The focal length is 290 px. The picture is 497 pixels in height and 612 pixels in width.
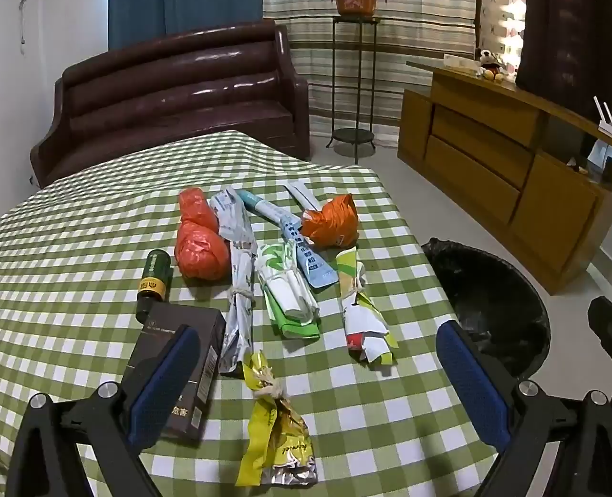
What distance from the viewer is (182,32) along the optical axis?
5.178 feet

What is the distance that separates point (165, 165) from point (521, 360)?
0.62 meters

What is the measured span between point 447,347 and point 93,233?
1.235 ft

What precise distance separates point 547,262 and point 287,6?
7.729 feet

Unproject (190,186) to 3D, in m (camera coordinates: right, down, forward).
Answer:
(-0.151, -0.080, 0.355)

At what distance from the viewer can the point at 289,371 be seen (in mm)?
168

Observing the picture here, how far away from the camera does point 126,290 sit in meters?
0.22

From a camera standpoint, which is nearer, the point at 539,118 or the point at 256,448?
the point at 256,448

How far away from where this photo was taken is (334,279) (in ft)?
0.73

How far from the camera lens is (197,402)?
0.14 meters

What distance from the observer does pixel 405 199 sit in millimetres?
1463

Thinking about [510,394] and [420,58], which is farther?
[420,58]

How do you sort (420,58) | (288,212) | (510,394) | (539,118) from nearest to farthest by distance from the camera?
(510,394), (288,212), (539,118), (420,58)

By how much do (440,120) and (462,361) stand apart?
1.58m

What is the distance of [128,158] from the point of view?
1.763 feet

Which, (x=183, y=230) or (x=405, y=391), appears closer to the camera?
(x=405, y=391)

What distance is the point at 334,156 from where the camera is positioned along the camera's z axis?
74.72 inches

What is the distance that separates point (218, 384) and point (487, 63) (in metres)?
1.78

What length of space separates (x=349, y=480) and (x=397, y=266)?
16.9cm

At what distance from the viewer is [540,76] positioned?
0.95 meters

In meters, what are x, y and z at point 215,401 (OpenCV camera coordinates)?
(-0.056, 0.093, 0.155)

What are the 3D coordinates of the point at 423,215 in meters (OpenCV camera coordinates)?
(0.575, -0.162, 1.347)

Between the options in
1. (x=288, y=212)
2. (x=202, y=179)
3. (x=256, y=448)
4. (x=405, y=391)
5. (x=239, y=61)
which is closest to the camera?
(x=256, y=448)
